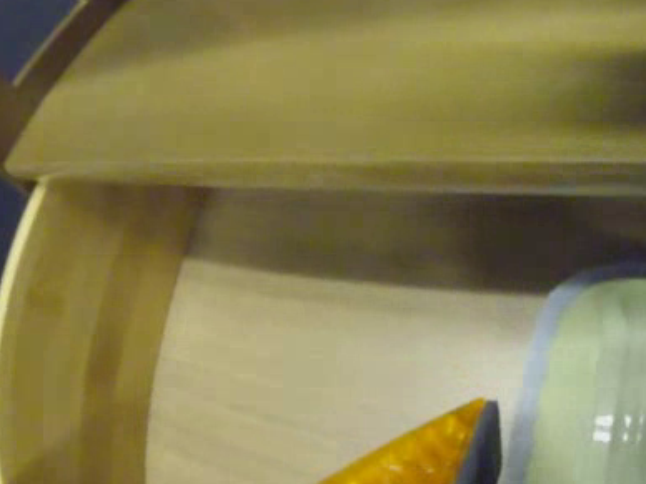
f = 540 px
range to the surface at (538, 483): 0.14 m
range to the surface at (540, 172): 0.09 m
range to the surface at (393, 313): 0.22 m
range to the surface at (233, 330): 0.26 m
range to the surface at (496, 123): 0.10 m
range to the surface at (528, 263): 0.19 m
